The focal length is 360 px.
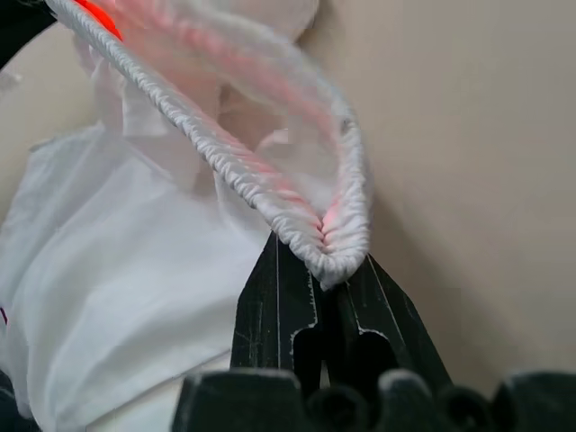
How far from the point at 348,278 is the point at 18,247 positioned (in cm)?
26.2

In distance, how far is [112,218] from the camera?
0.678ft

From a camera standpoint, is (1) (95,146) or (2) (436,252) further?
(1) (95,146)

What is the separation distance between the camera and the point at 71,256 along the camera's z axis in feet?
0.653

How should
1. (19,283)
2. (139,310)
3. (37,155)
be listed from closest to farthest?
1. (139,310)
2. (19,283)
3. (37,155)

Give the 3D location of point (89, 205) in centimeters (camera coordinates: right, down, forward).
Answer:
(-12.6, -0.7, 22.3)

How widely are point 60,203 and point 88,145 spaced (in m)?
0.046

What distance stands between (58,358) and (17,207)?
0.154m

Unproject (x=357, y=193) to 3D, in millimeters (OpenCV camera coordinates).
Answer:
(14, -5, 74)

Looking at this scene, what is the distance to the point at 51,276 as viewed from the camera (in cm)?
19.5

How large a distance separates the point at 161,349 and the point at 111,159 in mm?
142

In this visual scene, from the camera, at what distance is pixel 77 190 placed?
23.5 centimetres

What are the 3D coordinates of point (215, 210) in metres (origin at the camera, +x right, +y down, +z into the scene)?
(-0.036, -0.003, 0.178)

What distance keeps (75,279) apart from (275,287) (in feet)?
0.554

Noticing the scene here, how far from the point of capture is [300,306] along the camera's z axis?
0.060 meters

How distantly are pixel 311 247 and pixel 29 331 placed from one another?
0.196 meters

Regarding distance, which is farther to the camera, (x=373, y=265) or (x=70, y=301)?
(x=70, y=301)

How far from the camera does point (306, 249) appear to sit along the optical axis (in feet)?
0.212

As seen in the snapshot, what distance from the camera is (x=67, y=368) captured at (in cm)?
16.1

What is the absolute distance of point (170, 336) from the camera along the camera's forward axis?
149mm

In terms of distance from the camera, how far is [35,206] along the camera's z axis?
0.250 m

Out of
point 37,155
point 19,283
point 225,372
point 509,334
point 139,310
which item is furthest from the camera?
point 37,155

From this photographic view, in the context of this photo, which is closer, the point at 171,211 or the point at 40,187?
the point at 171,211
